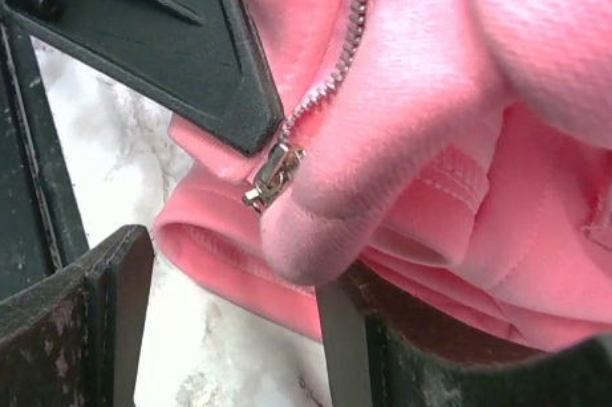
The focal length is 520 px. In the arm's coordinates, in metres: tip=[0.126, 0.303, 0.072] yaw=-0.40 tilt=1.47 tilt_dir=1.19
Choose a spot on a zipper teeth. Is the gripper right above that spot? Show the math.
Zipper teeth: at (355, 7)
Spot straight below the gripper: (263, 318)
Offset right in the picture ≈ 0.042 m
Offset up in the picture ≈ 0.022 m
Picture right, in the arm's axes = (cos(yaw), sin(yaw)) = (cos(-0.40), sin(-0.40)) = (0.921, -0.389)
Picture up, in the arm's axes = (-sin(yaw), cos(yaw)) = (0.389, 0.921)
Move = offset right × picture right + offset up × picture up = 0.042 × (0.921, -0.389) + 0.022 × (0.389, 0.921) = (0.047, 0.004) m
Goal = tip + move = (0.126, 0.303) + (0.047, 0.004) = (0.173, 0.307) m
Distance to move = √(0.047² + 0.004²) = 0.047 m
Lined up (within 0.02 m)? 0.047 ≥ 0.02, so no
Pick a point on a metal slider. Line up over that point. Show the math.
Metal slider: at (271, 176)
Spot straight below the gripper: (263, 318)
Offset right in the picture ≈ 0.017 m
Offset up in the picture ≈ 0.005 m
Picture right, in the arm's axes = (cos(yaw), sin(yaw)) = (cos(-0.40), sin(-0.40)) = (0.921, -0.389)
Picture up, in the arm's axes = (-sin(yaw), cos(yaw)) = (0.389, 0.921)
Move = offset right × picture right + offset up × picture up = 0.017 × (0.921, -0.389) + 0.005 × (0.389, 0.921) = (0.018, -0.002) m
Goal = tip + move = (0.126, 0.303) + (0.018, -0.002) = (0.144, 0.301) m
Distance to move = √(0.018² + (-0.002)²) = 0.018 m
Lined up to begin with (within 0.02 m)? 0.018 < 0.02, so yes
